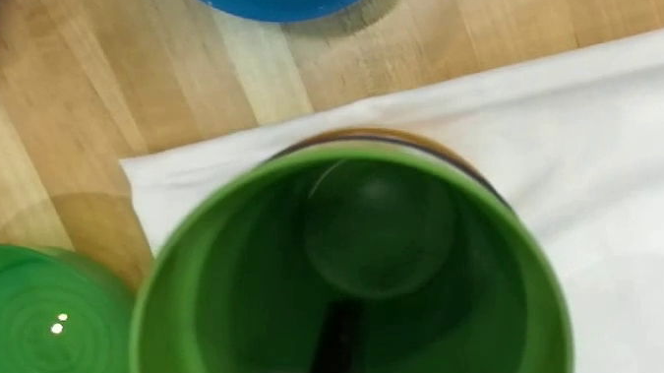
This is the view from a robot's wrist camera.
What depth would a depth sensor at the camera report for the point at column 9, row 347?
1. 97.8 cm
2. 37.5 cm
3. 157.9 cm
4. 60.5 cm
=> 2
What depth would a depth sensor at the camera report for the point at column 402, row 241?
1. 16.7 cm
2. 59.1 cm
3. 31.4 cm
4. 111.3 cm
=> 3
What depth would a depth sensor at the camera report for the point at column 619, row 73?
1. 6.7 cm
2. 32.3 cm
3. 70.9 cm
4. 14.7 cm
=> 2
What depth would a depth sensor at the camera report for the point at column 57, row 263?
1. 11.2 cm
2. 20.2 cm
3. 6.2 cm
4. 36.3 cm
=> 4
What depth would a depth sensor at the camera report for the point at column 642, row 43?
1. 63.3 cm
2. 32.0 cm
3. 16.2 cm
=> 2
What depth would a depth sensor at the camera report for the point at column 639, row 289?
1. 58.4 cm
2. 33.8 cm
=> 2
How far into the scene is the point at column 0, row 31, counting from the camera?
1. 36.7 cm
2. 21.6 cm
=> 1
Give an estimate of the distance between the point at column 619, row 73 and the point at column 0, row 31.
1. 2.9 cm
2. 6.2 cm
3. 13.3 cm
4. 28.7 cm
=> 4
